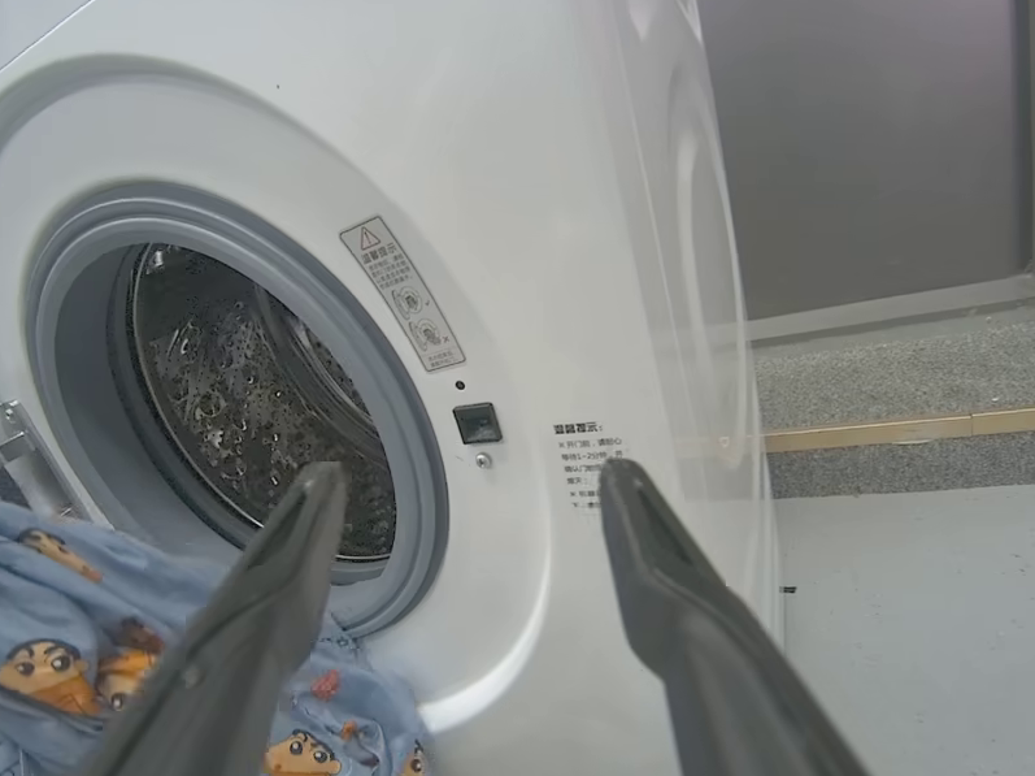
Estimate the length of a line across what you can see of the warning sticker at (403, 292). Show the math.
Physical size: about 8.4 cm
Opposite edges: (360, 225), (451, 366)
Size in pixels = sqrt((451 - 360)^2 + (366 - 225)^2) = 168 px
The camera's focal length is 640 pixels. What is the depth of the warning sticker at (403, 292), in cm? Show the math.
Distance = focal length * physical size / size in pixels = 640 * 8.4 / 168 = 32.0 cm
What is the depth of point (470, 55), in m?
0.246
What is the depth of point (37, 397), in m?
0.490
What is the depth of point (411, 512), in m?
0.381
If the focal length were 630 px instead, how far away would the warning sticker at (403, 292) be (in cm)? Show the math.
Distance = focal length * physical size / size in pixels = 630 * 8.4 / 168 = 31.5 cm
